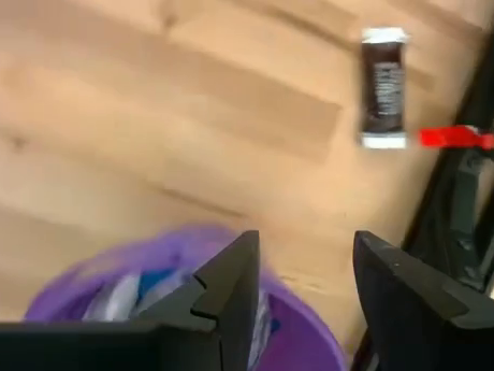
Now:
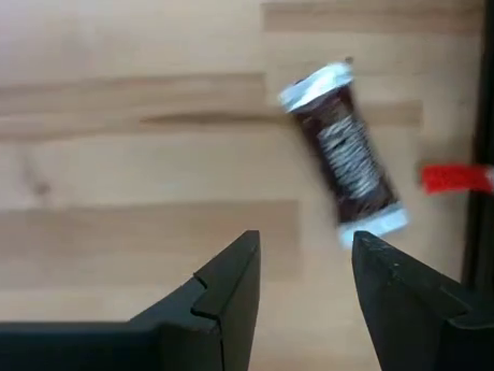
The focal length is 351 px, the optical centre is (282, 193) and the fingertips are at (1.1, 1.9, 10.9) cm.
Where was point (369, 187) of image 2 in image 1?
[392, 112]
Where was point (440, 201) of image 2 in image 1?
[426, 147]
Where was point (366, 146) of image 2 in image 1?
[400, 85]
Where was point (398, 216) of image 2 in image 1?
[400, 141]
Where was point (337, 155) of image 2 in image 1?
[381, 82]
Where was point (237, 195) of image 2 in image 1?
[303, 86]
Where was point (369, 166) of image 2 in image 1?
[397, 98]
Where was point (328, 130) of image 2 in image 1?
[382, 64]
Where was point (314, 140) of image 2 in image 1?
[369, 67]
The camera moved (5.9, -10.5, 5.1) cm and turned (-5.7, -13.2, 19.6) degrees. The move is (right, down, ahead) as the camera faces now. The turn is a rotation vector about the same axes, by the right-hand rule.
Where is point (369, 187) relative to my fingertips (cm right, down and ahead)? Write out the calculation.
In image 1: (392, 112)
Lens distortion: small
With the camera's turn undone = (392, 112) rotated by (5.7, 13.2, -19.6) degrees = (447, 13)
Parallax in y = 13 - 187 = -174 px
Pixels from centre = 13 - 193 = -180 px
Depth = (focal length × move down - pixels from centre × move ahead) / parallax = (351 × (-10.5) - (-180) × 5.1) / (-174) = (-3685.5 - (-918)) / (-174) = -2767.5 / (-174) = 15.9 cm
Right of the camera = (x - centre x) × depth / focal length = (369 - 282) × 15.9 / 351 = 3.9 cm
Down from the camera = (y - centre y) × depth / focal length = (187 - 193) × 15.9 / 351 = -0.3 cm
Offset = (right, down, depth) - fingertips = (3.9, -0.3, 15.9) - (1.1, 1.9, 10.9) = (2.8, -2.2, 5.0) cm
Between the fingers? no
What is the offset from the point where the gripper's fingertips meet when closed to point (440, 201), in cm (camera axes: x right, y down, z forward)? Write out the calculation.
In image 1: (426, 147)
Lens distortion: small
With the camera's turn undone = (426, 147) rotated by (5.7, 13.2, -19.6) degrees = (501, 34)
Parallax in y = 34 - 201 = -167 px
Pixels from centre = 34 - 193 = -159 px
Depth = (focal length × move down - pixels from centre × move ahead) / parallax = (351 × (-10.5) - (-159) × 5.1) / (-167) = (-3685.5 - (-810.9)) / (-167) = -2874.6 / (-167) = 17.2 cm
Right of the camera = (x - centre x) × depth / focal length = (440 - 282) × 17.2 / 351 = 7.7 cm
Down from the camera = (y - centre y) × depth / focal length = (201 - 193) × 17.2 / 351 = 0.4 cm
Offset = (right, down, depth) - fingertips = (7.7, 0.4, 17.2) - (1.1, 1.9, 10.9) = (6.6, -1.5, 6.3) cm
Between the fingers? no
